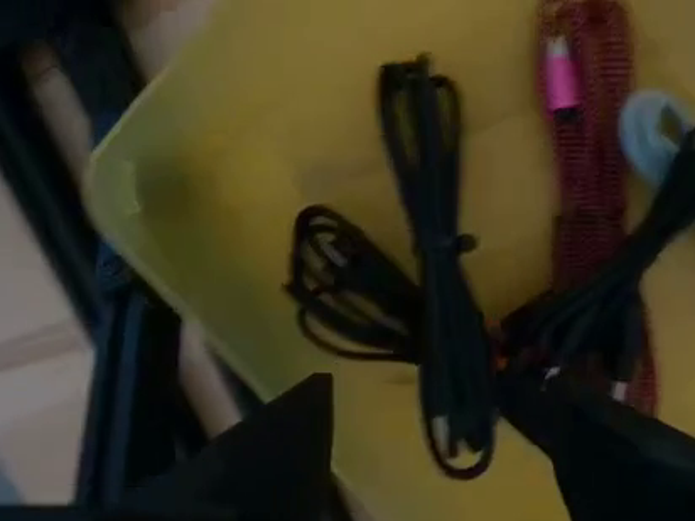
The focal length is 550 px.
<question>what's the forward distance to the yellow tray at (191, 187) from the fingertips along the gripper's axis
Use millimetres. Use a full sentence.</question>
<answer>Ignoring sideways offset, the yellow tray at (191, 187) is ahead of the fingertips along the approach axis by 139 millimetres.</answer>
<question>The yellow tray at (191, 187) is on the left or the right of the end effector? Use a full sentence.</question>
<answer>Relative to the gripper, the yellow tray at (191, 187) is on the left.</answer>
